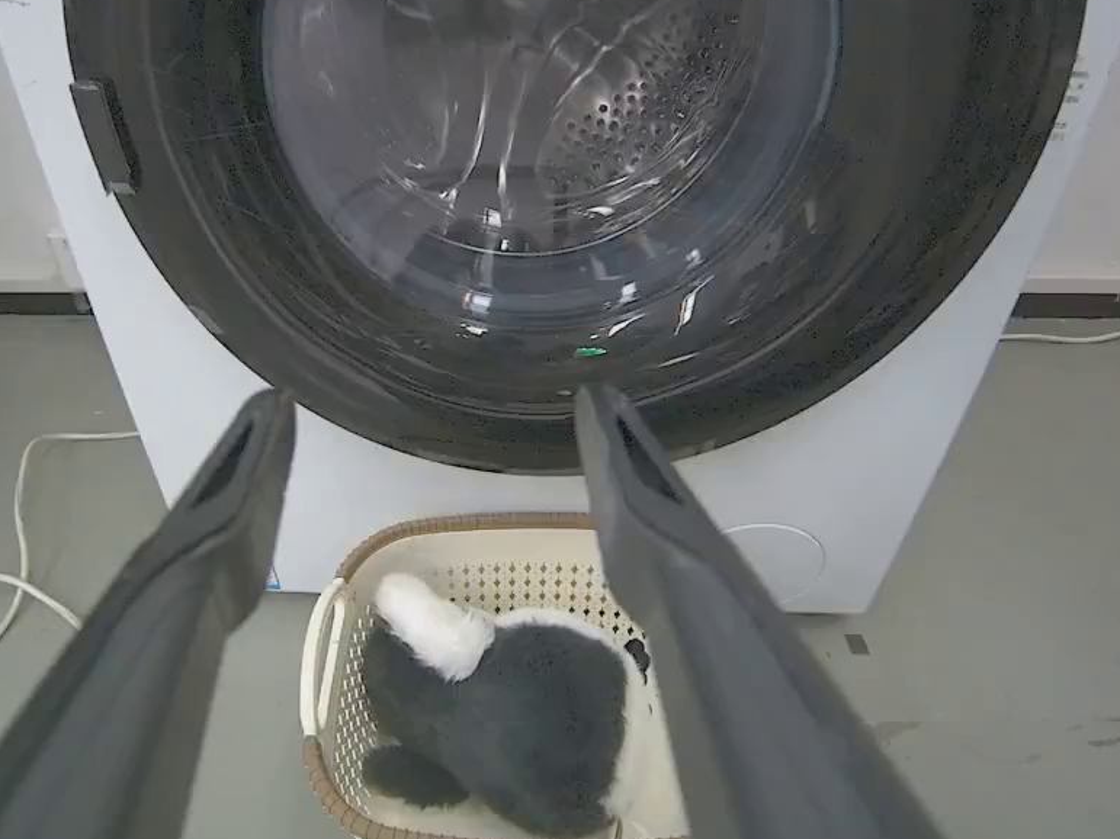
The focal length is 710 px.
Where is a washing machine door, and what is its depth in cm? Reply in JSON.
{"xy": [910, 225], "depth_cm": 37.1}
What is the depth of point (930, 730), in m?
0.559
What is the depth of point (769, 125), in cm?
40.8
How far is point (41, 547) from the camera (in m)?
0.763
